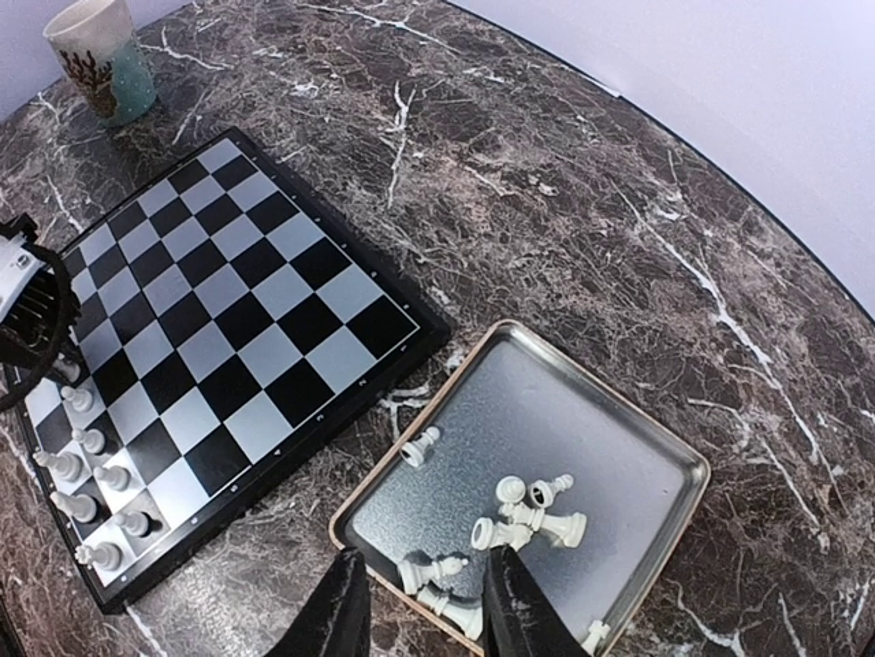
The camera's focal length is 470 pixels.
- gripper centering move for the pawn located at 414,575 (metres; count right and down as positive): (-0.006, 0.121)
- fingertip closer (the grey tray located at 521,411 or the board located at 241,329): grey tray
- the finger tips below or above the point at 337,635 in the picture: above
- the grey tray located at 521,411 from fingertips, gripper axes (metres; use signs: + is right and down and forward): (0.057, 0.075, 0.165)
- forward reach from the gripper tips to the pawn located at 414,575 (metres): 0.081
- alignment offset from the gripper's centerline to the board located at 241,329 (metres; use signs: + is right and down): (-0.118, 0.034)
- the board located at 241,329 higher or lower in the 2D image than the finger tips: higher
